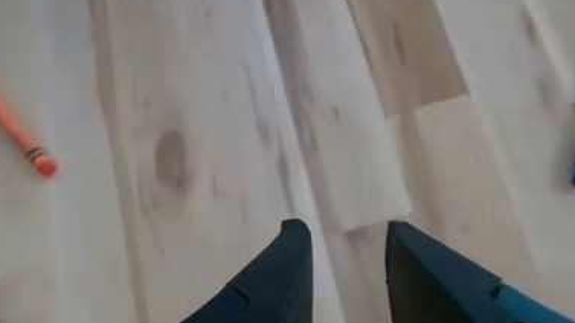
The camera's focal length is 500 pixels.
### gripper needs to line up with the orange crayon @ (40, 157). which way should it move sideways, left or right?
left

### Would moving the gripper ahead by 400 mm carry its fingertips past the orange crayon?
yes

